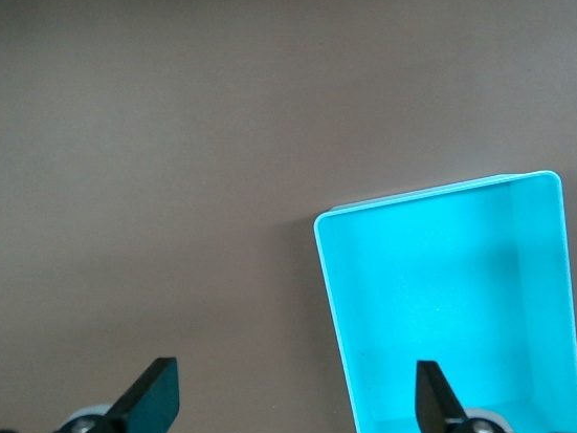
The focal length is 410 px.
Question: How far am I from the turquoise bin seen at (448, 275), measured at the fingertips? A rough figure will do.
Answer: 38 cm

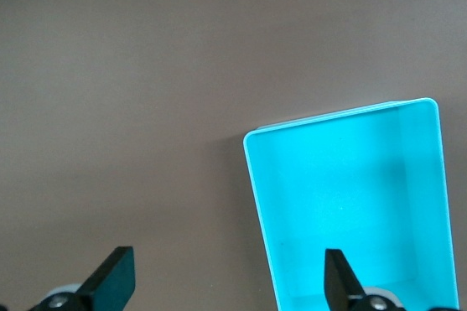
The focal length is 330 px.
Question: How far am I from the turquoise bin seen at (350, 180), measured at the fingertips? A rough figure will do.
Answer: 39 cm

